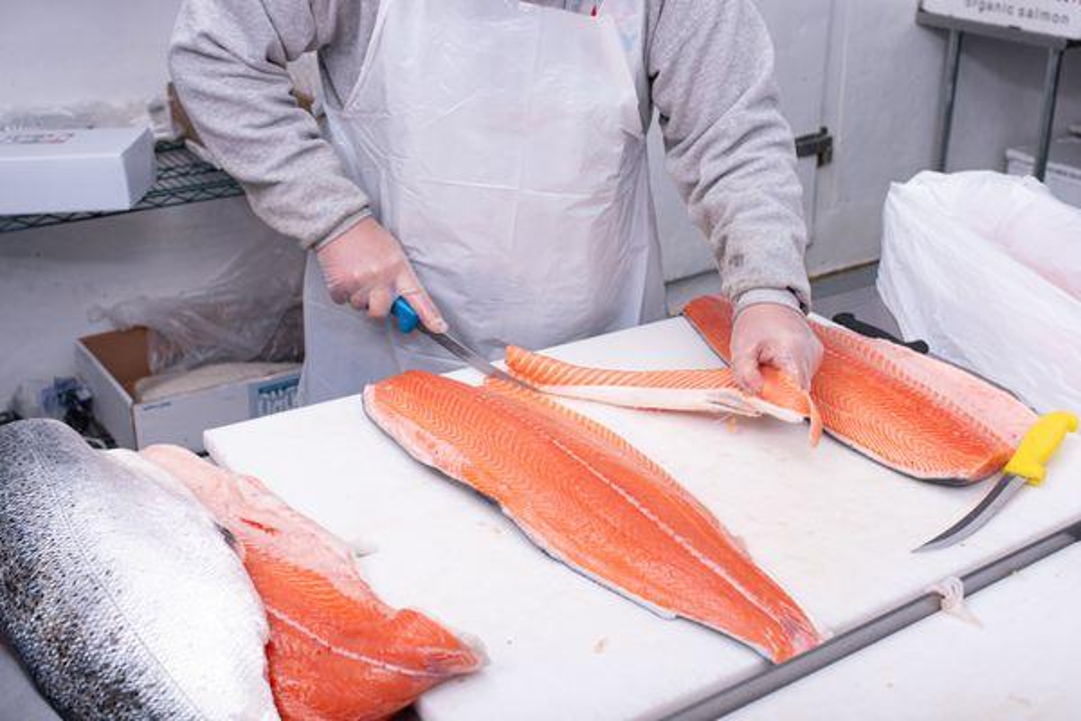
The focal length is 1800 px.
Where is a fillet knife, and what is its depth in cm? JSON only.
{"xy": [1011, 476], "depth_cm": 211.8}
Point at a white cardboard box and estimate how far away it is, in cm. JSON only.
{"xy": [175, 411], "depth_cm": 315.5}
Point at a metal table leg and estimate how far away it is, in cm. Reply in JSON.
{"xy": [948, 98], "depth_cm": 448.3}
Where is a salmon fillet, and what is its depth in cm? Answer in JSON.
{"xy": [591, 505], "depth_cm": 201.7}
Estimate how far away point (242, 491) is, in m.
2.041
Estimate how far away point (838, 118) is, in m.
4.357
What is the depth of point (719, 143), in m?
2.469
